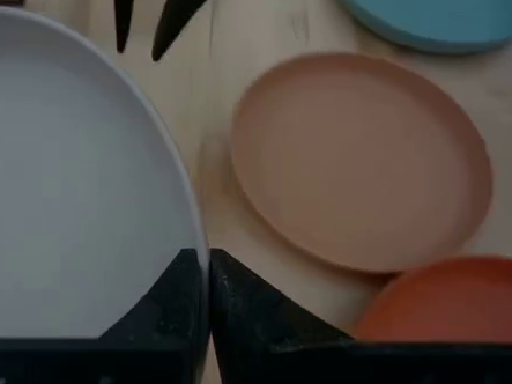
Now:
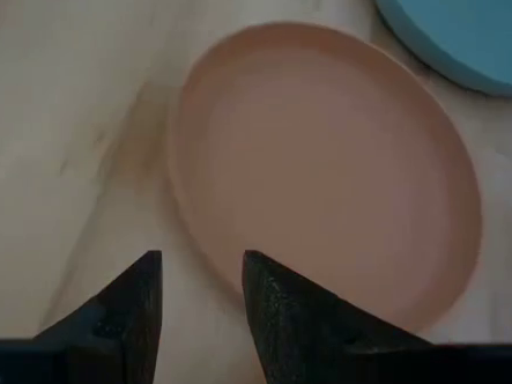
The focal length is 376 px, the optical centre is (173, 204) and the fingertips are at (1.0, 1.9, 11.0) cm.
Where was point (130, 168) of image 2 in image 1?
[214, 195]
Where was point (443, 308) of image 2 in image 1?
[467, 236]
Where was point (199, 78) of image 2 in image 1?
[240, 119]
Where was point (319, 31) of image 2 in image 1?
[316, 57]
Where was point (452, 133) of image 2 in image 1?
[449, 102]
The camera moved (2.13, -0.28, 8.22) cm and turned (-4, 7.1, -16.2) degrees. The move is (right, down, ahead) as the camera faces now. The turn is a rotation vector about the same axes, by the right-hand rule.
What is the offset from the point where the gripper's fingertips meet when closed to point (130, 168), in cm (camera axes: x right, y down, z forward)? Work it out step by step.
Match in image 1: (214, 195)
Lens distortion: small
With the camera's turn undone = (214, 195) rotated by (4, -7.1, 16.2) degrees = (172, 174)
Shift in x = 172 - 130 = 42 px
Pixels from centre = 172 - 173 = -1 px
Depth = (focal length * move right - pixels from centre * move ahead) / shift = (376 * 2.13 - (-1) * 8.22) / 42 = (800.88 - (-8.22)) / 42 = 809.1 / 42 = 19.3 cm
Right of the camera = (x - centre x) * depth / focal length = (130 - 173) * 19.3 / 376 = -2.2 cm
Down from the camera = (y - centre y) * depth / focal length = (168 - 204) * 19.3 / 376 = -1.8 cm
Offset = (right, down, depth) - fingertips = (-2.2, -1.8, 19.3) - (1.0, 1.9, 11.0) = (-3.2, -3.7, 8.3) cm
Would the fingertips close on that exact spot? no
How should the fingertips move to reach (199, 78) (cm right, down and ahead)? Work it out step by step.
Match in image 1: (240, 119)
Lens distortion: small
With the camera's turn undone = (240, 119) rotated by (4, -7.1, 16.2) degrees = (219, 109)
Shift in y = 109 - 78 = 31 px
Pixels from centre = 109 - 204 = -95 px
Depth = (focal length * move down - pixels from centre * move ahead) / shift = (376 * (-0.28) - (-95) * 8.22) / 31 = (-105.28 - (-780.9)) / 31 = 675.62 / 31 = 21.8 cm
Right of the camera = (x - centre x) * depth / focal length = (199 - 173) * 21.8 / 376 = 1.5 cm
Down from the camera = (y - centre y) * depth / focal length = (78 - 204) * 21.8 / 376 = -7.3 cm
Offset = (right, down, depth) - fingertips = (1.5, -7.3, 21.8) - (1.0, 1.9, 11.0) = (0.5, -9.2, 10.8) cm
Would the fingertips close on that exact spot? no
